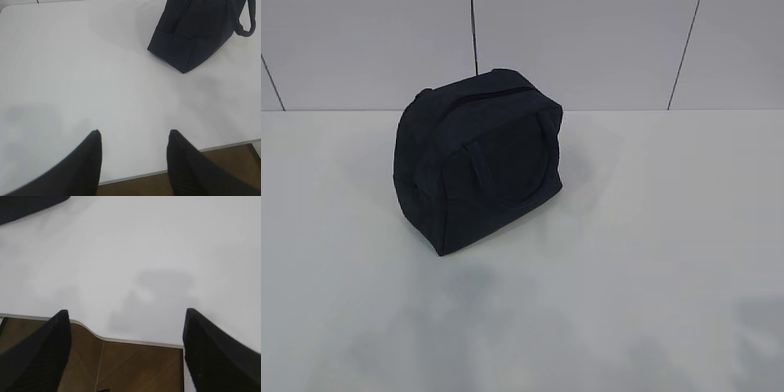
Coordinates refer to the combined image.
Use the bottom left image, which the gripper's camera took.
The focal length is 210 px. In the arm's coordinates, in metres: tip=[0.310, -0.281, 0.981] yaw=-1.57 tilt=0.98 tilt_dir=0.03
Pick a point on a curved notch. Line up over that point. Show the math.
Curved notch: pixel (90, 330)
Spot straight below the gripper: (130, 378)
Offset right in the picture ≈ -0.065 m
Offset up in the picture ≈ 0.074 m
Picture right, in the arm's axes = (cos(yaw), sin(yaw)) = (cos(-1.57), sin(-1.57)) = (0.001, -1.000)
Picture up, in the arm's axes = (-sin(yaw), cos(yaw)) = (1.000, 0.001)
Move = offset right * picture right + offset up * picture up = -0.065 * (0.001, -1.000) + 0.074 * (1.000, 0.001) = (0.074, 0.065) m
Target = tip + move = (0.310, -0.281) + (0.074, 0.065) = (0.384, -0.216) m
Distance to move = sqrt(0.074^2 + 0.065^2) = 0.098 m
Lined up before moving (within 0.02 m)? 0.098 >= 0.02, so no
